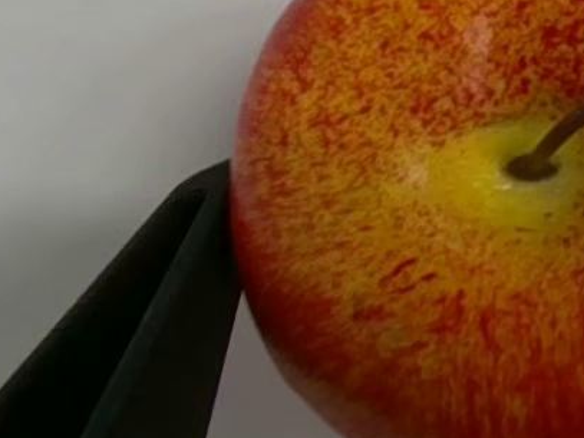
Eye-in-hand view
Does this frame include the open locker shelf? no
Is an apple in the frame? yes
